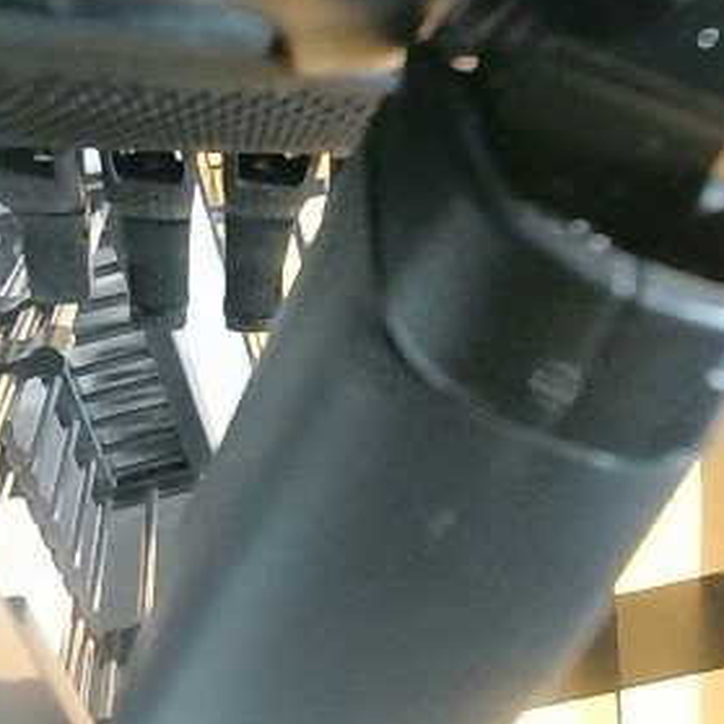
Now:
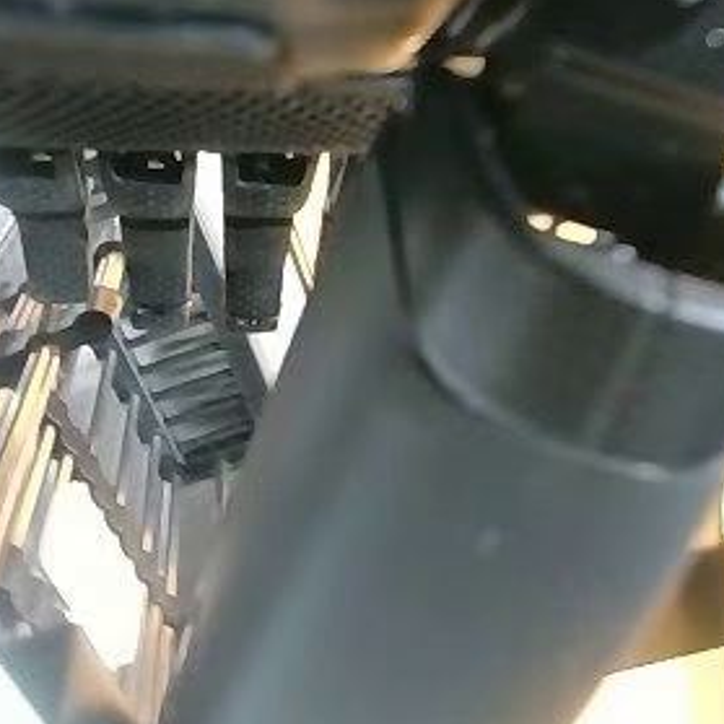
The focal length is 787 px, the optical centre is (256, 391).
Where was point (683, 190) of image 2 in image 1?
on the gripper
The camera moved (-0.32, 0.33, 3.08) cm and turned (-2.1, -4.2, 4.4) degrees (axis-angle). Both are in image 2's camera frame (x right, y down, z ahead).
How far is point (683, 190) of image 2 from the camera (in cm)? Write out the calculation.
Same point in image 1: it moves with the camera, so can't triangulate
Depth ≈ 6.0 cm
